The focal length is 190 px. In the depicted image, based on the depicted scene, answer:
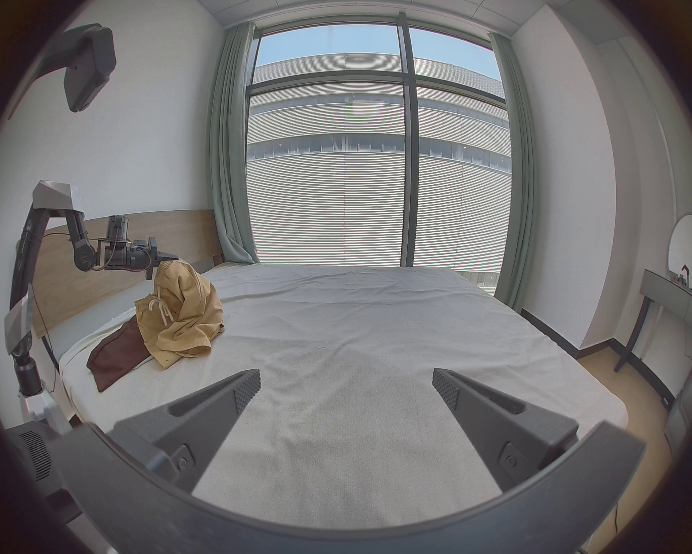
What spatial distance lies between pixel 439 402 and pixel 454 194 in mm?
1494

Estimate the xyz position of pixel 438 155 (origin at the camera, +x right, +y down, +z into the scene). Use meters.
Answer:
(0.730, -0.954, 1.209)

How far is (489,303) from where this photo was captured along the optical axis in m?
0.789

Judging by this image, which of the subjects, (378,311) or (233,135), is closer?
(378,311)

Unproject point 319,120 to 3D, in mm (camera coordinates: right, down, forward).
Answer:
(-213, -1271, 1237)

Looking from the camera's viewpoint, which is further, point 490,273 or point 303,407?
point 490,273

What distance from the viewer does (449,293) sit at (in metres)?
0.910

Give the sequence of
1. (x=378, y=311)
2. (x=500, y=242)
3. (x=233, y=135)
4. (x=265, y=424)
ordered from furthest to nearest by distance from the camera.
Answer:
1. (x=500, y=242)
2. (x=233, y=135)
3. (x=378, y=311)
4. (x=265, y=424)

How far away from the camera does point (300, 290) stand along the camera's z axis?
0.941 metres

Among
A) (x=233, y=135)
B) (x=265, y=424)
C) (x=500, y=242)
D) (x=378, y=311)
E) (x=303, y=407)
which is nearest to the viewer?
(x=265, y=424)

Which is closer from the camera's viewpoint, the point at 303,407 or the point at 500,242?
the point at 303,407

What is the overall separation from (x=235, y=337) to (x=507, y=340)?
0.923 m

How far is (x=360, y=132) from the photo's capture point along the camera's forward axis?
4.170 ft

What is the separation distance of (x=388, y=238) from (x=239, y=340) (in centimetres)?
132.1

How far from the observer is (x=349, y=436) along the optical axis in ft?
0.896

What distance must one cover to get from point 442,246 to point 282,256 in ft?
4.383

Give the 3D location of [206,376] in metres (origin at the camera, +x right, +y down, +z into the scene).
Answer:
(-0.364, 0.258, 0.381)

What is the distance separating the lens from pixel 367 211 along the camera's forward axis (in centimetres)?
145.9

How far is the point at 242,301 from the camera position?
2.613 feet

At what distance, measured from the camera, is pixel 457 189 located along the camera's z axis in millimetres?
1272

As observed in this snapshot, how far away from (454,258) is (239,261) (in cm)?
179.2

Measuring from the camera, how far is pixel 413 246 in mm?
1410

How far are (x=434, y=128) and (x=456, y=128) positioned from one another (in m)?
0.209
